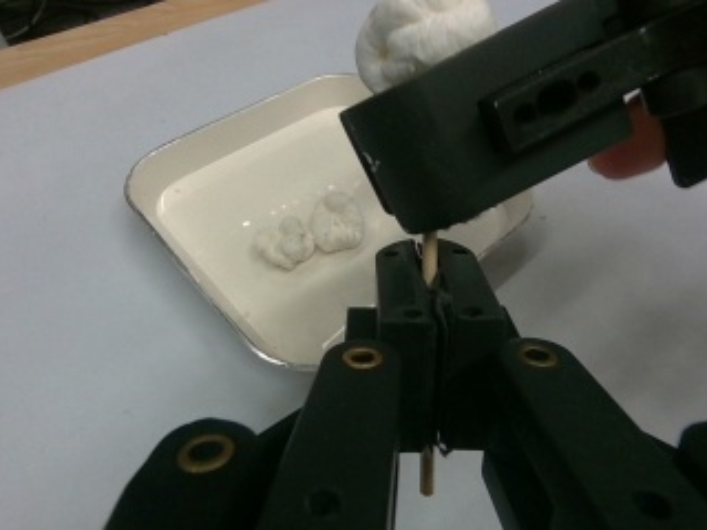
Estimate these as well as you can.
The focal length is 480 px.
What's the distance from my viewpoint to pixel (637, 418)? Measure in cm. Approximately 17.3 centimetres.
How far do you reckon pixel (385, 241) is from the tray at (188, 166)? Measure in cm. Approximately 10.9 centimetres.
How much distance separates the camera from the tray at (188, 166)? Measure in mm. Approximately 247 millimetres.
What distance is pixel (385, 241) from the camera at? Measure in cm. Approximately 22.2 centimetres.
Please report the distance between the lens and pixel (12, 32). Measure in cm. Approximately 150.5 centimetres.
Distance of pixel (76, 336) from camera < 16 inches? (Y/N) Y.
